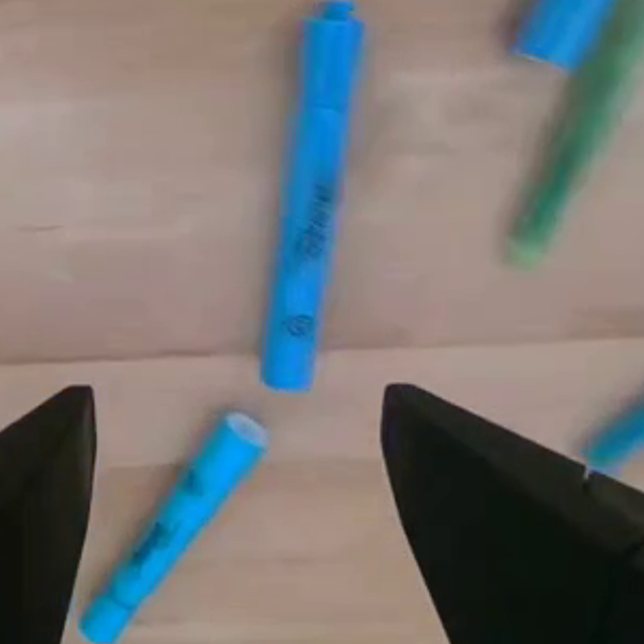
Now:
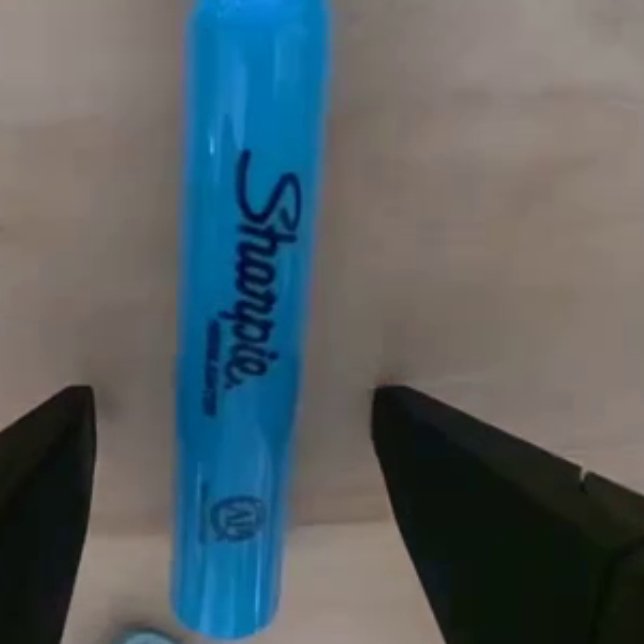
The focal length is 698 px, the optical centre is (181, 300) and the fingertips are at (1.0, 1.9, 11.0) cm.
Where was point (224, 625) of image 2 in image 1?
[287, 380]
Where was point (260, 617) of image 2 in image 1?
[307, 379]
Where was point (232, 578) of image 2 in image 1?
[296, 355]
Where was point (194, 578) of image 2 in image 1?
[273, 357]
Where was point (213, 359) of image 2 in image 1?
[292, 253]
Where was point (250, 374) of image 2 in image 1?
[311, 257]
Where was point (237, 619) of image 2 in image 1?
[298, 376]
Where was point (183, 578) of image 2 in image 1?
[271, 355]
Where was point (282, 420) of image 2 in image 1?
[319, 283]
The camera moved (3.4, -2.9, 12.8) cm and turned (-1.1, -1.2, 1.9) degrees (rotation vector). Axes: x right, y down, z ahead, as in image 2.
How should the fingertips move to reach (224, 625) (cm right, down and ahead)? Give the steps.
Same point in image 1: (287, 380)
Lens distortion: small
Corrected for the turn = (287, 380) rotated by (1.1, 1.2, -1.9) degrees = (304, 363)
Disparity in y = 363 - 625 = -262 px
Pixels from centre = 363 - 300 = 63 px
Depth = (focal length × move down - pixels from centre × move ahead) / disparity = (698 × (-2.9) - 63 × 12.8) / (-262) = (-2024.2 - 806.4) / (-262) = -2830.6 / (-262) = 10.8 cm
Right of the camera = (x - centre x) × depth / focal length = (224 - 181) × 10.8 / 698 = 0.7 cm
Down from the camera = (y - centre y) × depth / focal length = (625 - 300) × 10.8 / 698 = 5.0 cm
From the fingertips = (right, down, depth) - fingertips = (0.7, 5.0, 10.8) - (1.0, 1.9, 11.0) = (-0.3, 3.1, -0.2) cm
If I closed now, would that point be between the fingertips? no
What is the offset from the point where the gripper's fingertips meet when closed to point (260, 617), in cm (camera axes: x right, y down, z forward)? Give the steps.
Same point in image 1: (307, 379)
Lens distortion: small
Corrected for the turn = (307, 379) rotated by (1.1, 1.2, -1.9) degrees = (324, 361)
Disparity in y = 361 - 617 = -256 px
Pixels from centre = 361 - 300 = 61 px
Depth = (focal length × move down - pixels from centre × move ahead) / disparity = (698 × (-2.9) - 61 × 12.8) / (-256) = (-2024.2 - 780.8) / (-256) = -2805 / (-256) = 11.0 cm
Right of the camera = (x - centre x) × depth / focal length = (260 - 181) × 11.0 / 698 = 1.2 cm
Down from the camera = (y - centre y) × depth / focal length = (617 - 300) × 11.0 / 698 = 5.0 cm
From the fingertips = (right, down, depth) - fingertips = (1.2, 5.0, 11.0) - (1.0, 1.9, 11.0) = (0.2, 3.1, 0.0) cm
If I closed now, would that point be between the fingertips? no
